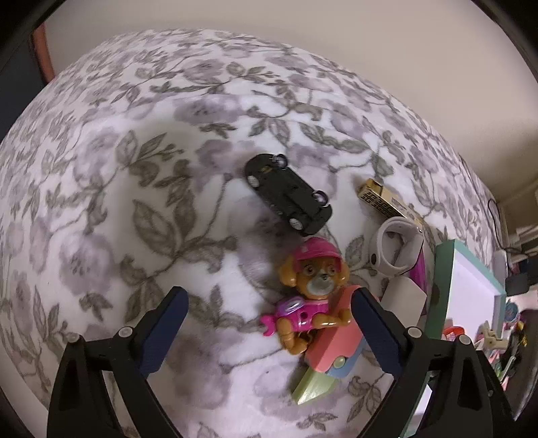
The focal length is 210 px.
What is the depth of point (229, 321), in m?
0.14
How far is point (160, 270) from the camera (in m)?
0.14
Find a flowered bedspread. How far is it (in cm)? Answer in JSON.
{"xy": [118, 168], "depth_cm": 15.3}
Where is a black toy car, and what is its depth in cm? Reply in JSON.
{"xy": [289, 194], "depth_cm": 14.6}
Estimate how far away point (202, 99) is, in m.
0.18
